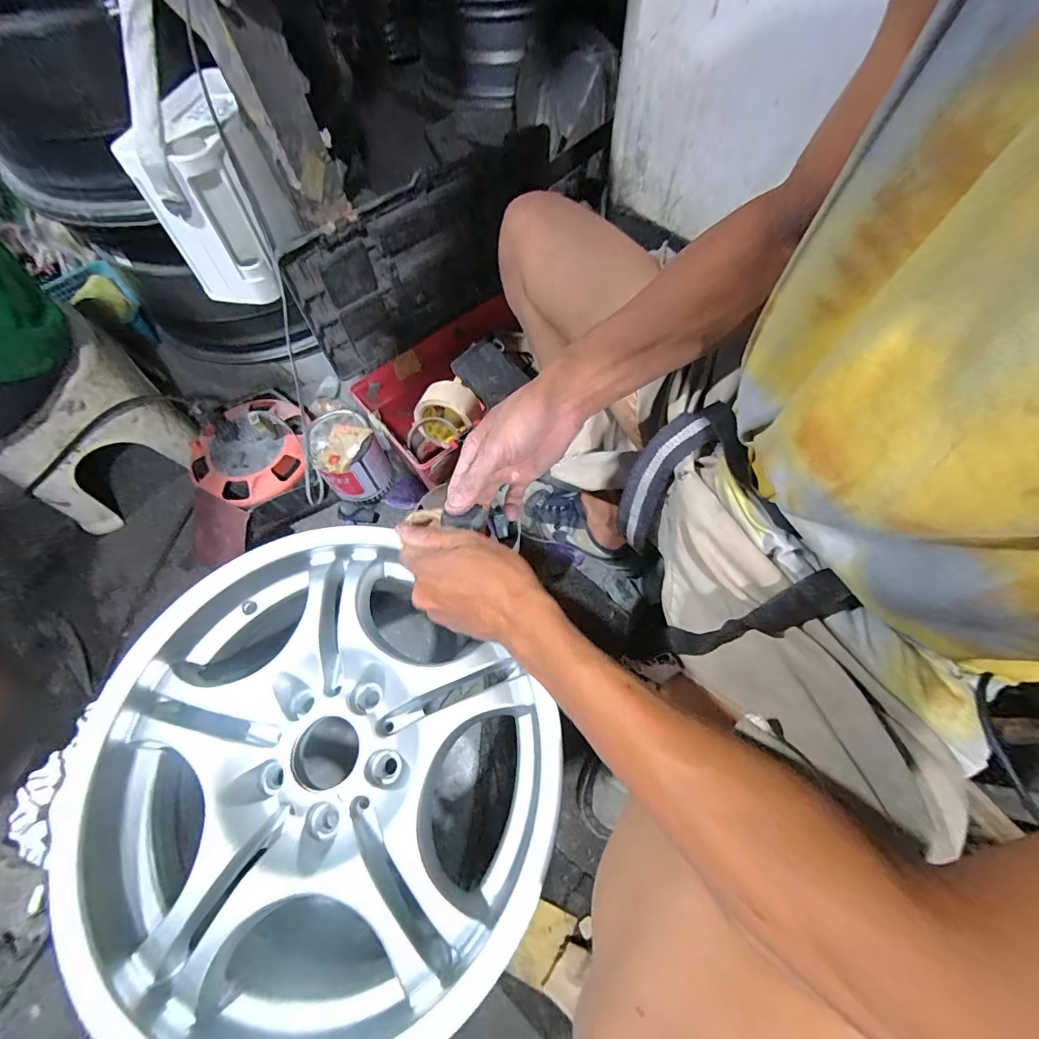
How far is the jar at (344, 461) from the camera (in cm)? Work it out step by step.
Edge pixels: (316, 418), (383, 496)
Real span: about 16.6 cm
Apparent span = sqrt((383 - 316)^2 + (496 - 418)^2) = 103 px
Focal length: about 450 px
Distance from the camera = focal length * real span / apparent span = 450 * 16.6 / 103 = 72.5 cm
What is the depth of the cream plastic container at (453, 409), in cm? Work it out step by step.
Edge pixels: (470, 388), (424, 437)
Real span: about 10.9 cm
Apparent span = sqrt((470 - 424)^2 + (437 - 388)^2) = 67 px
Distance from the camera = focal length * real span / apparent span = 450 * 10.9 / 67 = 73.2 cm
